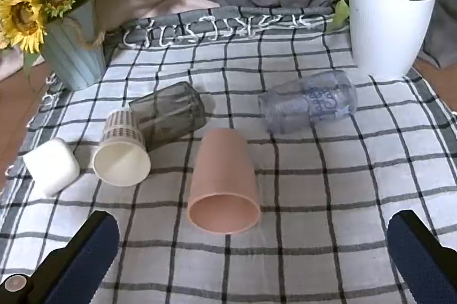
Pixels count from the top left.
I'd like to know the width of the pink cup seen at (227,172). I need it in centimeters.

A grasp on the pink cup seen at (227,172) requires a jaw opening of about 6.7cm.

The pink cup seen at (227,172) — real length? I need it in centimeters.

End to end, the pink cup seen at (227,172) spans about 12.2cm.

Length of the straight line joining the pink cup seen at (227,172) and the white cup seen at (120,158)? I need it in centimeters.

A straight line from the pink cup seen at (227,172) to the white cup seen at (120,158) would be 14.8cm long.

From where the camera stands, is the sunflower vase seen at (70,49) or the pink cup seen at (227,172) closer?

Comparing how far the sunflower vase seen at (70,49) and the pink cup seen at (227,172) are from the camera, the nearer is the pink cup.

